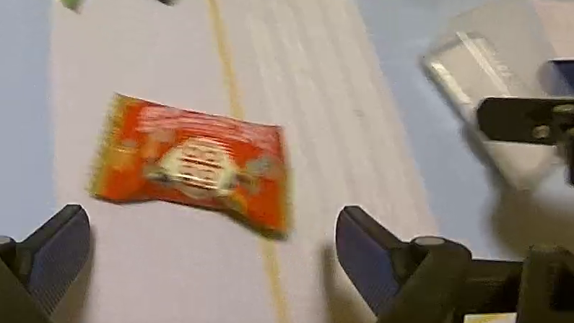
Q: Would a gripper starting at the left edge of the image have less or more risk of hitting the red snack packet at (158, 152) than one at the right edge?
A: more
Q: If air were blown at the red snack packet at (158, 152) from the photo's middle outward, which way would the red snack packet at (158, 152) be pushed, right or left?
A: left
